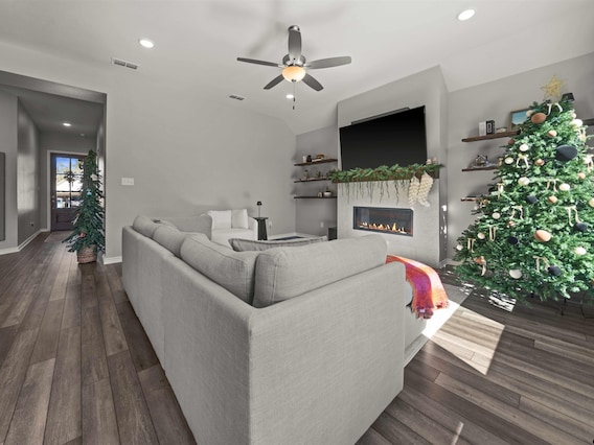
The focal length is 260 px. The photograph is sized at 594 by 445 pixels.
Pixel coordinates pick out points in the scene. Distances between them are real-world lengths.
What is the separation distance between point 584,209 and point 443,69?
2.66m

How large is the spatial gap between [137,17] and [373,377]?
3.84 m

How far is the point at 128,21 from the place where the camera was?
2.78 m

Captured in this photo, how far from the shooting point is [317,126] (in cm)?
617

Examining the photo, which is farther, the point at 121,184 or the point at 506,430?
the point at 121,184

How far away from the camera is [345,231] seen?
514cm

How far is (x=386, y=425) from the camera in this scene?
1186 mm

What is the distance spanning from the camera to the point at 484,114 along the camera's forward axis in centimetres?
382

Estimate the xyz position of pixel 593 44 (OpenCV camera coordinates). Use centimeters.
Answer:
(337, -203, 301)

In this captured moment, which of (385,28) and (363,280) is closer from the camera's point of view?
(363,280)

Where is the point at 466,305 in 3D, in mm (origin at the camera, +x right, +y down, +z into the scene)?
(1642, 806, 2536)

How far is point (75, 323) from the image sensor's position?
2.07m

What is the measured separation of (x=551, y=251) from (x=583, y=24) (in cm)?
267

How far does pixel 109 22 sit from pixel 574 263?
5.09m

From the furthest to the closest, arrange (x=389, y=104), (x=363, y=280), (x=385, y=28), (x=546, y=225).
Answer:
(x=389, y=104), (x=385, y=28), (x=546, y=225), (x=363, y=280)

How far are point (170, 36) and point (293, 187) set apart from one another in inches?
164

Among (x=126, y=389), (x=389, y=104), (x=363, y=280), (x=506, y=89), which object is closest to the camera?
(x=363, y=280)

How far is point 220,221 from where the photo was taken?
4536 mm

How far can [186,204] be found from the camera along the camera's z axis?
4867 mm

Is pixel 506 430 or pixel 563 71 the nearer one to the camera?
pixel 506 430

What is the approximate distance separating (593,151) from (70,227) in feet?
37.6

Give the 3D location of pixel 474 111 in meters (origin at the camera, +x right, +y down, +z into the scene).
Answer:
(2.63, -1.66, 3.90)

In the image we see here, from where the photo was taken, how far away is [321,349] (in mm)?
870
